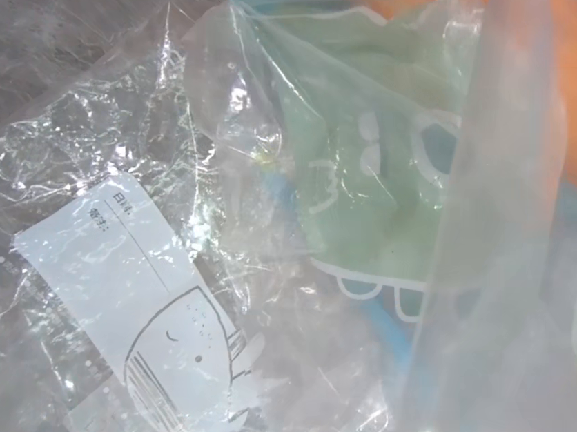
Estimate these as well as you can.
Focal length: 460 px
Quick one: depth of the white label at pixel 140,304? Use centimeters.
31.1cm from the camera.

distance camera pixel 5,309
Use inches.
Pixel 5,309 sits about 12.6in away.

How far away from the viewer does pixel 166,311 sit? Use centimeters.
That's 30.8cm.

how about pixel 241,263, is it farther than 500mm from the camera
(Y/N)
N

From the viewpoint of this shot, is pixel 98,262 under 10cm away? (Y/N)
N

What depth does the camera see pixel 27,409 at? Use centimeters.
I'd say 30.9cm.

